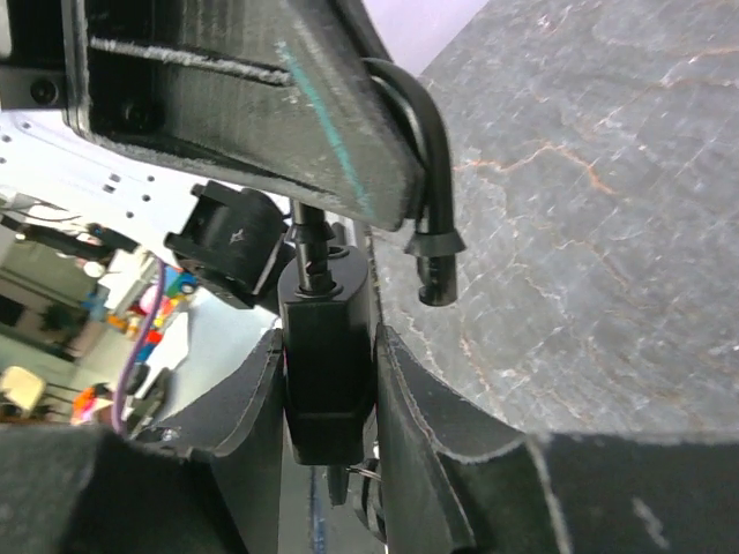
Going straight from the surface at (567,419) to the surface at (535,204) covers 14.7 centimeters.
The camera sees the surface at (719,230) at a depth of 23.6 centimeters.
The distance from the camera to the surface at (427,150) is 9.6 centimeters.
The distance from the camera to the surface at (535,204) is 33.5 centimeters.
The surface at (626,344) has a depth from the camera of 24.2 centimeters.
